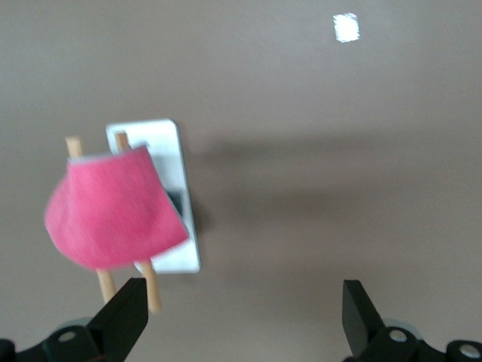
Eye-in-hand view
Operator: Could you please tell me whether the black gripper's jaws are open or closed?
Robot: The gripper's jaws are open.
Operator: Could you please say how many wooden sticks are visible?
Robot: There are two wooden sticks visible.
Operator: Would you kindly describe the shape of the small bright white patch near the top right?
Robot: Roughly square
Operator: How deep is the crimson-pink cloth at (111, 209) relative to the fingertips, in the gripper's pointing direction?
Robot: 20.7 centimeters.
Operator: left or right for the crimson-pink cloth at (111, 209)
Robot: Left.
